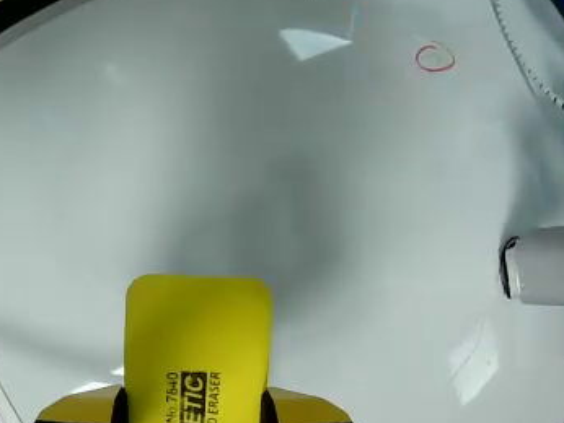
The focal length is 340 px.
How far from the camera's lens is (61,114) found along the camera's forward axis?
162mm

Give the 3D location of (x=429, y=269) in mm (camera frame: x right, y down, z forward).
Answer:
(96, 34, 205)

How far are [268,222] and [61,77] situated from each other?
0.152 m

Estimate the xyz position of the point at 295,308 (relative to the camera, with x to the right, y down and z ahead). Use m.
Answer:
(0.009, 0.051, 0.179)

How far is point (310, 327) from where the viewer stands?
17.9 cm

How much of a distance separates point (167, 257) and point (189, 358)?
8.2 centimetres

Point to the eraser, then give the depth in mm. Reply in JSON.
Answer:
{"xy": [196, 340], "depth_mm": 94}

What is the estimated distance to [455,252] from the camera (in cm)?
21.3

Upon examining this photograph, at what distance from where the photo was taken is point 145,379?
88mm

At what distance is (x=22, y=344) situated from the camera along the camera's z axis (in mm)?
136

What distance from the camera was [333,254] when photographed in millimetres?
189

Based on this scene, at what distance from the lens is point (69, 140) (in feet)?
0.529

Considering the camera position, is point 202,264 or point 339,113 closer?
point 202,264

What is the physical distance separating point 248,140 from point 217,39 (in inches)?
2.80

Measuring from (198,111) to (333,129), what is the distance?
0.079 meters

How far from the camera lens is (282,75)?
199 mm

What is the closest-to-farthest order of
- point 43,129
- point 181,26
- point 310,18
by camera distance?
1. point 43,129
2. point 181,26
3. point 310,18

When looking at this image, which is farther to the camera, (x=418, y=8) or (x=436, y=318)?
(x=418, y=8)
